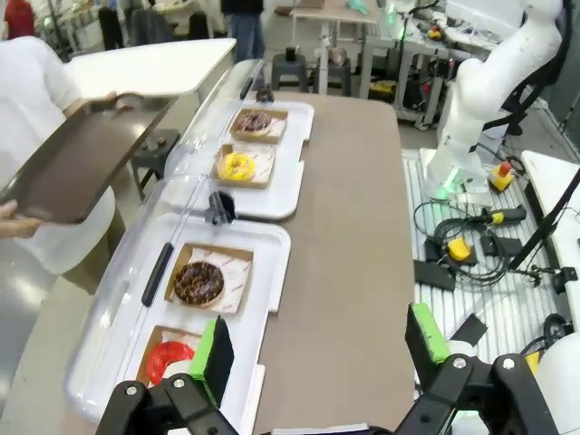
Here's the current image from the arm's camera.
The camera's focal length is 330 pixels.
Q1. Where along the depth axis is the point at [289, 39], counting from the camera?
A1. It's about 3.575 m away.

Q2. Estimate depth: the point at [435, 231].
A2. Close to 0.846 m.

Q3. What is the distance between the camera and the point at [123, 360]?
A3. I'd say 0.332 m.

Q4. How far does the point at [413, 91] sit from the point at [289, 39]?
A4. About 1.915 m apart.

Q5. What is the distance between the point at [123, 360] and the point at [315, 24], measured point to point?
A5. My estimate is 4.723 m.

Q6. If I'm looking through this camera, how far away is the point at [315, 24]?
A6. Roughly 3.999 m from the viewpoint.

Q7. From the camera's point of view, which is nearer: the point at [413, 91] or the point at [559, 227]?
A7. The point at [559, 227] sits closer.

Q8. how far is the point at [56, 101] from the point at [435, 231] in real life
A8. Around 1.048 m, point to point.

